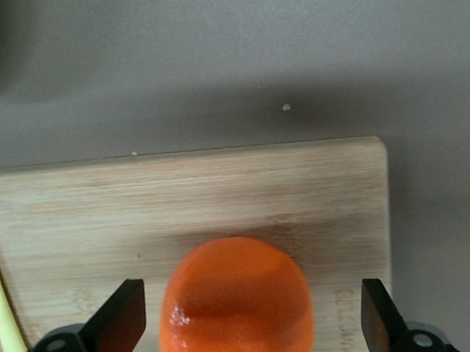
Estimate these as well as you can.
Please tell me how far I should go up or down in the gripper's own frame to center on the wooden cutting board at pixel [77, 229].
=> Up: 0.6 inches
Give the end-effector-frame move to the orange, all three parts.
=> Left: 0.2 inches, down: 0.1 inches, back: 0.6 inches
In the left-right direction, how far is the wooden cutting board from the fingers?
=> Left: 4.0 inches
